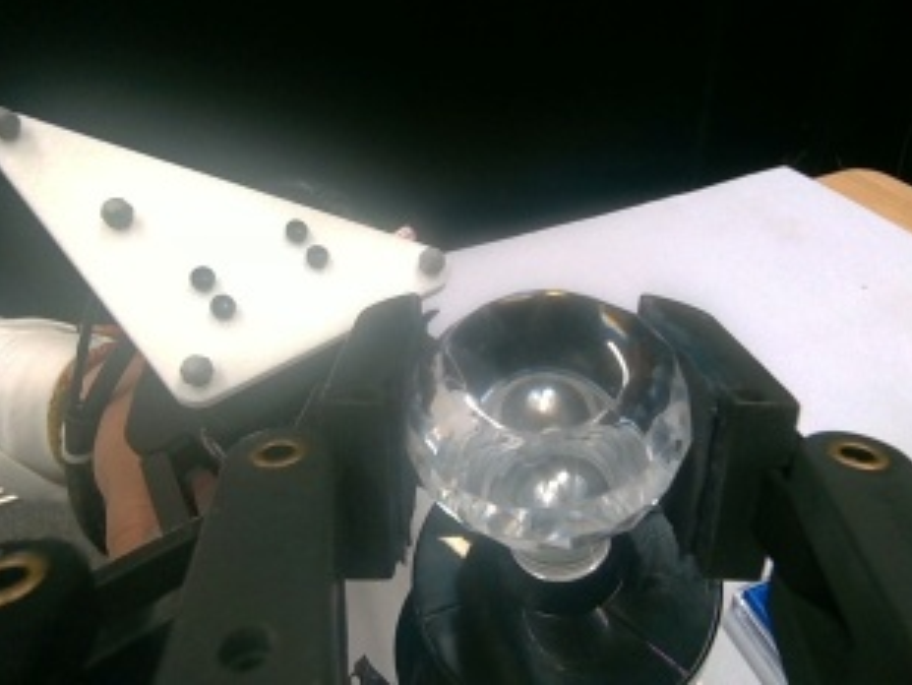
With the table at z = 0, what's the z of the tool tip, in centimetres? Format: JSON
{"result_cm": 18.5}
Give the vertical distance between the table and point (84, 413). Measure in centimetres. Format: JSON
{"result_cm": 10.8}
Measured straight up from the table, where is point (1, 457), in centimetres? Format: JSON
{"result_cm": 6.6}
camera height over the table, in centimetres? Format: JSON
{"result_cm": 26.0}
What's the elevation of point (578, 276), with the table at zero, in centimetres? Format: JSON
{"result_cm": 0.0}
